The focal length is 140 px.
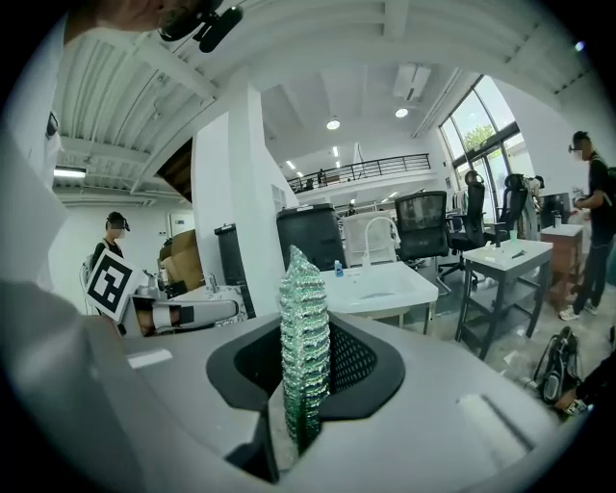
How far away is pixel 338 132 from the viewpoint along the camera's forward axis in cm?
505.9

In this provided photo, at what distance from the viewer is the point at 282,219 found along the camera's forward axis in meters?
1.187

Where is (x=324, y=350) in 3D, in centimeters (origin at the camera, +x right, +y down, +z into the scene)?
(0.9, 6.4, 7.2)

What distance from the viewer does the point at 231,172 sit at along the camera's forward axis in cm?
93.2

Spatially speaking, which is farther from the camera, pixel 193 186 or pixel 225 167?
pixel 225 167

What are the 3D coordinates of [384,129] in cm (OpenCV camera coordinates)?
(312.5, -462.8, 471.8)

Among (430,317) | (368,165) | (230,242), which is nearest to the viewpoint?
(430,317)

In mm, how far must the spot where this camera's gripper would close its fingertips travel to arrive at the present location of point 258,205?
936

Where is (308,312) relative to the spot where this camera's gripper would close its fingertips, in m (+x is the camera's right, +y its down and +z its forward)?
(0.007, -0.014, -0.031)

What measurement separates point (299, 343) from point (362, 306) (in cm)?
57.6

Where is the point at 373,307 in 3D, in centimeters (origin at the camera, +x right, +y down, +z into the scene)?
(26.8, 27.3, 53.9)

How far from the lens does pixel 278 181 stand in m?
3.191

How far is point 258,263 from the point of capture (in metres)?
0.968

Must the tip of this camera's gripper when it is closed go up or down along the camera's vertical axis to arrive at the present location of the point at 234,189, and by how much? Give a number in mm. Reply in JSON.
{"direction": "up", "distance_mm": 427}

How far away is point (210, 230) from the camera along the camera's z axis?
1.486 m

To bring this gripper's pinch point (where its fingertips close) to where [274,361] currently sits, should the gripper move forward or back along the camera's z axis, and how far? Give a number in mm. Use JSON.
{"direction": "back", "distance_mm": 31}

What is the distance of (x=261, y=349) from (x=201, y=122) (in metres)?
2.213

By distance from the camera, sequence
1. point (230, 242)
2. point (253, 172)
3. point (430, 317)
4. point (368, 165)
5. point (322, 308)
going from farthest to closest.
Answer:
point (368, 165) > point (230, 242) > point (253, 172) > point (430, 317) > point (322, 308)

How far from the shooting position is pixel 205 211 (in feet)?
4.761

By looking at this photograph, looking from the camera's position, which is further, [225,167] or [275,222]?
[225,167]

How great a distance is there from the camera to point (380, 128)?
4.713 m

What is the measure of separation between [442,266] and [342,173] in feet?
18.534

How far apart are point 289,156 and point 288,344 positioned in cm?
690.8

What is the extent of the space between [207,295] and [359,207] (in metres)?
5.960

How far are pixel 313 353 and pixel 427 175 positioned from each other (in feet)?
24.472

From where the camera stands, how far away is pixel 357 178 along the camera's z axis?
231.01 inches

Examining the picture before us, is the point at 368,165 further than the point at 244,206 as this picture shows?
Yes
